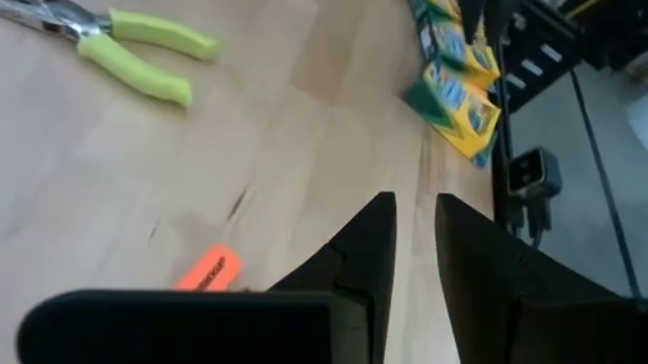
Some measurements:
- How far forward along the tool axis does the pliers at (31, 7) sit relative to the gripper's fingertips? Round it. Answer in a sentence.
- In the pointing direction, the distance still to close between the jaws and the pliers at (31, 7) is 0.17 m.
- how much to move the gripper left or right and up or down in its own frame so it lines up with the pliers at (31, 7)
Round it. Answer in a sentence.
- In the gripper's own frame, pointing the fingers straight at the pliers at (31, 7) calls for a shift of 0.23 m left and 0.05 m up.
